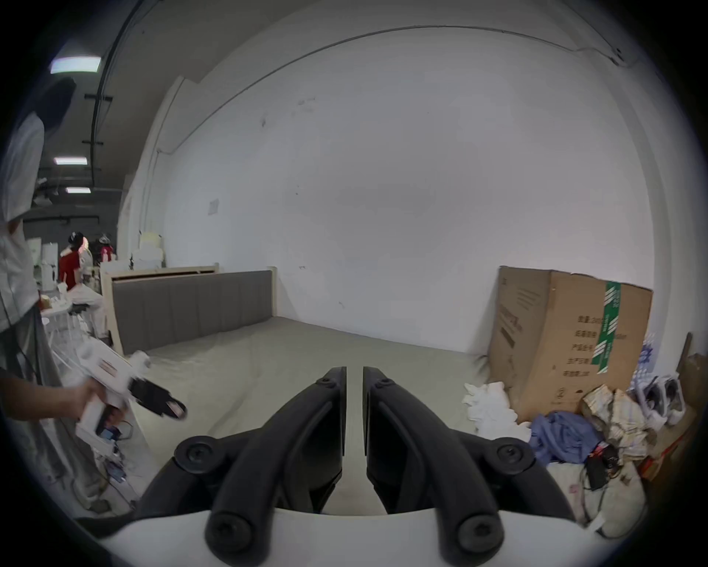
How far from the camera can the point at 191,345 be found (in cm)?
85.6

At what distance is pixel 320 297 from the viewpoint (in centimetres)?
141.8

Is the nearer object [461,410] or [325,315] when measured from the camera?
[461,410]

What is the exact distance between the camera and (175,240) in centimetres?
256.7

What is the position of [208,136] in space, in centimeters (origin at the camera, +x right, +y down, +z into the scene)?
(-211.0, -214.7, 204.3)

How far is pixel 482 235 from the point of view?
958 millimetres

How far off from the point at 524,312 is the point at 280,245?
5.099ft

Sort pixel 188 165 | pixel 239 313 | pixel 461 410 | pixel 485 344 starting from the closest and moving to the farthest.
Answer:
pixel 461 410
pixel 485 344
pixel 239 313
pixel 188 165

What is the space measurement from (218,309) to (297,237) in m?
0.737

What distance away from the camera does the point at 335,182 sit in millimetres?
1297

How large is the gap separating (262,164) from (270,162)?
0.110 m

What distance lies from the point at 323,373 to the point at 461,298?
802mm

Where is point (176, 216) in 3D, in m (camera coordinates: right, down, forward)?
(-2.932, -1.111, 2.527)

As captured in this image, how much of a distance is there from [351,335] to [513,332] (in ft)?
2.947

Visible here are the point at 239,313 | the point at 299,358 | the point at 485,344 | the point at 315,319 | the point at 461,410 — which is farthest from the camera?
the point at 315,319

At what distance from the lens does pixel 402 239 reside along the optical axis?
3.774ft

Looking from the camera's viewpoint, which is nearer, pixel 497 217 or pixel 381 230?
pixel 497 217

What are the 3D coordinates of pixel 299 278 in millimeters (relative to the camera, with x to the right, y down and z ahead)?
(-393, -41, 1482)

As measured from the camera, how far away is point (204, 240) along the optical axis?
2066 millimetres

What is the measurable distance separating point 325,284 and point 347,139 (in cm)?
101.8

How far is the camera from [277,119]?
1476 mm

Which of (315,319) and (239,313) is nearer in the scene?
(239,313)

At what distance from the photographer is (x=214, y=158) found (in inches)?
76.68
